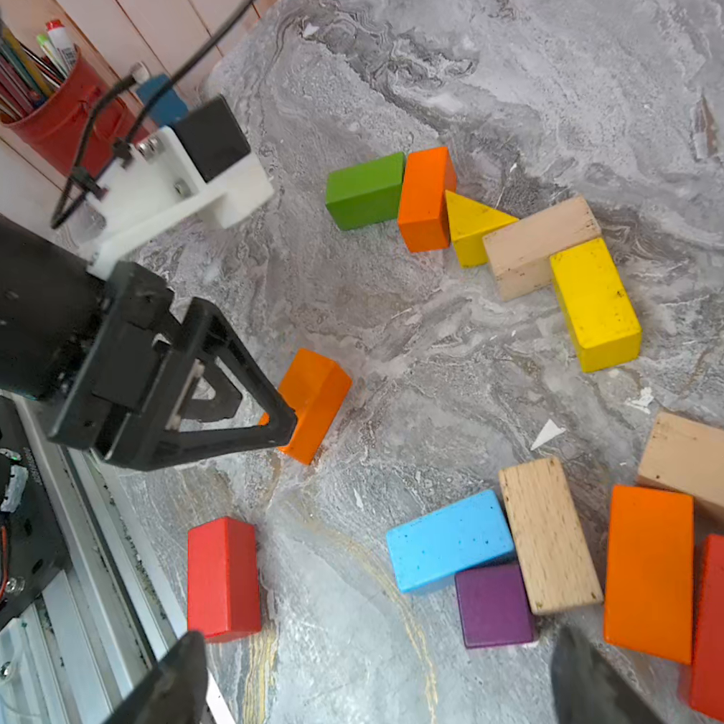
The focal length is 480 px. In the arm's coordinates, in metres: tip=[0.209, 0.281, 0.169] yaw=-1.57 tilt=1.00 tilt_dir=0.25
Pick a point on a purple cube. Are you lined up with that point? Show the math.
Purple cube: at (494, 609)
Where the gripper would land if it went straight down: (508, 658)
Gap right in the picture ≈ 0.000 m
Gap up in the picture ≈ 0.017 m
Picture right, in the arm's axes = (cos(yaw), sin(yaw)) = (cos(-1.57), sin(-1.57)) = (0.001, -1.000)
Picture up, in the arm's axes = (-sin(yaw), cos(yaw)) = (1.000, 0.001)
Move = gap right * picture right + gap up * picture up = 0.000 * (0.001, -1.000) + 0.017 * (1.000, 0.001) = (0.017, 0.000) m
New position = tip + move = (0.209, 0.281) + (0.017, 0.000) = (0.226, 0.281) m
Length of the move = sqrt(0.017^2 + 0.000^2) = 0.017 m
Lined up (within 0.02 m)? 0.017 < 0.02, so yes
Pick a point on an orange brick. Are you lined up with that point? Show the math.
Orange brick: at (647, 624)
Where the gripper would land if it went straight down: (508, 658)
Gap right in the picture ≈ 0.059 m
Gap up in the picture ≈ 0.011 m
Picture right, in the arm's axes = (cos(yaw), sin(yaw)) = (cos(-1.57), sin(-1.57)) = (0.001, -1.000)
Picture up, in the arm's axes = (-sin(yaw), cos(yaw)) = (1.000, 0.001)
Move = gap right * picture right + gap up * picture up = 0.059 * (0.001, -1.000) + 0.011 * (1.000, 0.001) = (0.011, -0.059) m
New position = tip + move = (0.209, 0.281) + (0.011, -0.059) = (0.220, 0.222) m
Length of the move = sqrt(0.011^2 + (-0.059)^2) = 0.060 m
Lined up (within 0.02 m)? 0.060 >= 0.02, so no
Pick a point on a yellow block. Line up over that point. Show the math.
Yellow block: at (604, 325)
Where the gripper would land if it went straight down: (508, 658)
Gap right in the picture ≈ 0.068 m
Gap up in the picture ≈ 0.138 m
Picture right, in the arm's axes = (cos(yaw), sin(yaw)) = (cos(-1.57), sin(-1.57)) = (0.001, -1.000)
Picture up, in the arm's axes = (-sin(yaw), cos(yaw)) = (1.000, 0.001)
Move = gap right * picture right + gap up * picture up = 0.068 * (0.001, -1.000) + 0.138 * (1.000, 0.001) = (0.138, -0.068) m
New position = tip + move = (0.209, 0.281) + (0.138, -0.068) = (0.347, 0.213) m
Length of the move = sqrt(0.138^2 + (-0.068)^2) = 0.154 m
Lined up to begin with (within 0.02 m)? 0.154 >= 0.02, so no
